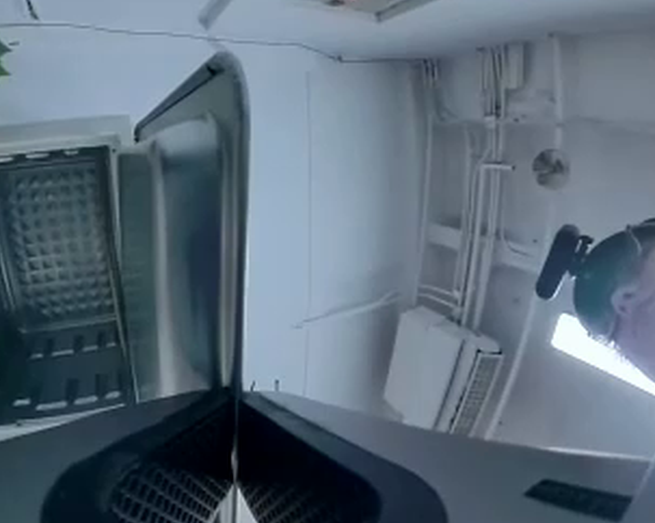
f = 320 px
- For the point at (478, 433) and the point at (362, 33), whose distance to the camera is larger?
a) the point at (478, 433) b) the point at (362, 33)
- a
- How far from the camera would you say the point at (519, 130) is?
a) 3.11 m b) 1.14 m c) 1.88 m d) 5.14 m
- c
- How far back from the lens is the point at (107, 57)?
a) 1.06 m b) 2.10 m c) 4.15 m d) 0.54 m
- a
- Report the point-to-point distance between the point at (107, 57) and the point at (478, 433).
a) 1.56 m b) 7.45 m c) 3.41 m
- c
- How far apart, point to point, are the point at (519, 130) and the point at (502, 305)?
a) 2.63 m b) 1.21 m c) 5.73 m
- b
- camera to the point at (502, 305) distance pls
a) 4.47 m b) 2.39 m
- b
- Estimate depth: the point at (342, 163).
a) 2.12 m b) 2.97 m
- a
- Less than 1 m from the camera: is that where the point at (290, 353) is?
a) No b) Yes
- a
